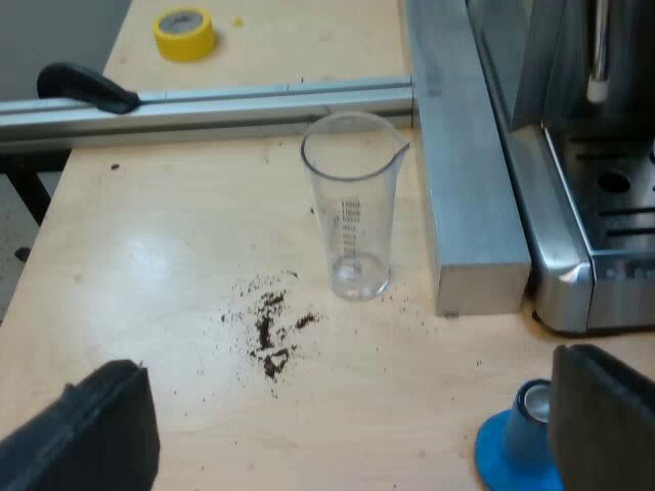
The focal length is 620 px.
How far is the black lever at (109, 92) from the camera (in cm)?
49.5
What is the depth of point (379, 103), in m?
0.492
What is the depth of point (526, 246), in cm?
36.0
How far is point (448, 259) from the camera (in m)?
0.358
